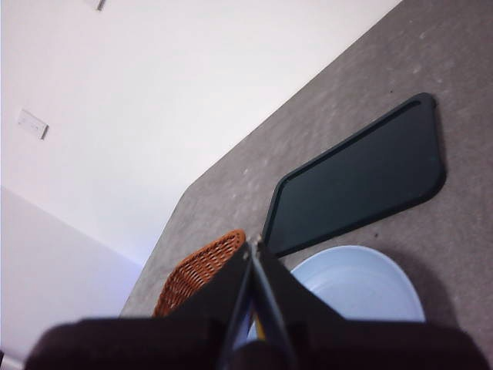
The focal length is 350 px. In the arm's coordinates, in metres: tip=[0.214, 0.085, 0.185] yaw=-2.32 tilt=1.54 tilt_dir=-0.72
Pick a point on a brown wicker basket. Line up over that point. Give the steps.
Brown wicker basket: pixel (197, 269)
Spot straight below the gripper: below the image
Gap right in the image ≈ -0.246 m
Gap up in the image ≈ 0.338 m
Image right, in the arm's axes = (cos(yaw), sin(yaw)) = (cos(-2.32), sin(-2.32)) = (-0.681, -0.732)
Image up, in the arm's axes = (-sin(yaw), cos(yaw)) = (0.732, -0.681)
Move = gap right × image right + gap up × image up = -0.246 × (-0.681, -0.732) + 0.338 × (0.732, -0.681) = (0.415, -0.050) m
Goal = tip + move = (0.214, 0.085) + (0.415, -0.050) = (0.629, 0.035) m
Distance to move = √(0.415² + (-0.050)²) = 0.418 m
Lined up already (within 0.02 m)? 0.418 ≥ 0.02, so no
